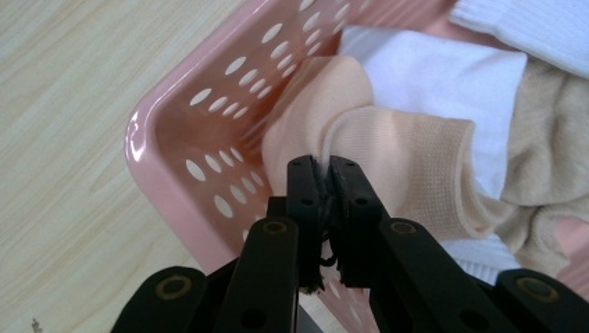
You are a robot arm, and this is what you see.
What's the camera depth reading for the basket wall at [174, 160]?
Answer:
about 92 millimetres
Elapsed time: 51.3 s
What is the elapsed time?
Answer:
The elapsed time is 51.3 s.
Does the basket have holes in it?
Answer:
Yes, the basket has rows of oval holes.
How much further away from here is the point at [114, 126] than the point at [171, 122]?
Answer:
about 79 millimetres
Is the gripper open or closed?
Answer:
The gripper is closed, with its fingertips together.
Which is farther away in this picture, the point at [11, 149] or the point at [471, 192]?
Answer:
the point at [11, 149]
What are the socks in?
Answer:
The socks are in a pink plastic basket.
